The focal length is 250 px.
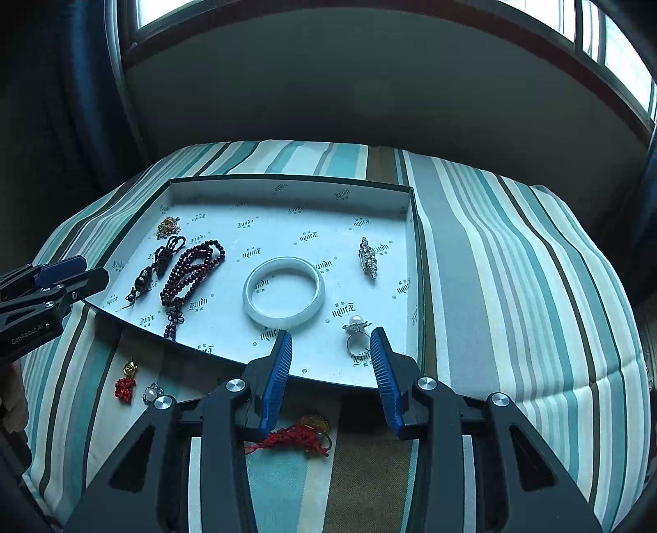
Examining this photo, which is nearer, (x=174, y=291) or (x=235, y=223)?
(x=174, y=291)

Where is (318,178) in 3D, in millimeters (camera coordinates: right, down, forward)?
(-14, -107, 266)

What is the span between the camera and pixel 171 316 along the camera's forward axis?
0.187m

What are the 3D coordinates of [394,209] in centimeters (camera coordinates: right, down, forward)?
(7.1, -7.4, 27.1)

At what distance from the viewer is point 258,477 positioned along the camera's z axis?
0.396 ft

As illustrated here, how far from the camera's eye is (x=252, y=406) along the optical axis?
6.8 cm

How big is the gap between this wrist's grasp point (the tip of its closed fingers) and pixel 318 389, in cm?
5.3

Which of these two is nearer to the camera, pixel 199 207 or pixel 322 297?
pixel 322 297

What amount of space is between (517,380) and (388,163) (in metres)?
0.368

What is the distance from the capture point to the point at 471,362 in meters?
0.167

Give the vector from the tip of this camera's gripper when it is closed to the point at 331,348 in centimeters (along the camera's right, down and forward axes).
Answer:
(0.0, 1.8, 5.1)

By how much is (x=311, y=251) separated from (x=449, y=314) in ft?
0.457

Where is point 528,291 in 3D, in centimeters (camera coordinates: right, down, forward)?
(21.0, 1.8, 20.6)

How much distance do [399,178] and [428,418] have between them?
36.7cm

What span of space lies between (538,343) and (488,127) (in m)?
0.638

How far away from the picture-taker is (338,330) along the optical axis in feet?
0.622

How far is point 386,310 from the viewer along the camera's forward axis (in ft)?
0.655

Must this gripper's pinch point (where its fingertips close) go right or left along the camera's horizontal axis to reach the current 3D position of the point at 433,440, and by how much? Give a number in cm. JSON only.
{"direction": "right", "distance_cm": 2.5}

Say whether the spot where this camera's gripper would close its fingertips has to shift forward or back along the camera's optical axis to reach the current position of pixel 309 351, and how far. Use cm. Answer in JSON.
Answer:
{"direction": "forward", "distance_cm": 4.9}

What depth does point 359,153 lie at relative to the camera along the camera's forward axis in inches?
15.97

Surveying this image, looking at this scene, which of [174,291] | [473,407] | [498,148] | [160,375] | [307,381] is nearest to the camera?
[473,407]

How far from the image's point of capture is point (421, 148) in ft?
2.046

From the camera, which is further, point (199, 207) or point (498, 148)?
point (498, 148)

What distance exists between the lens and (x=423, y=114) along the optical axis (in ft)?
1.780

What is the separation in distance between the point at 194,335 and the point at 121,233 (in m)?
0.177

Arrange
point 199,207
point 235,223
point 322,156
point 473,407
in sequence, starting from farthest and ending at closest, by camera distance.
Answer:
point 322,156 > point 199,207 > point 235,223 > point 473,407

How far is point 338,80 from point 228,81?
323mm
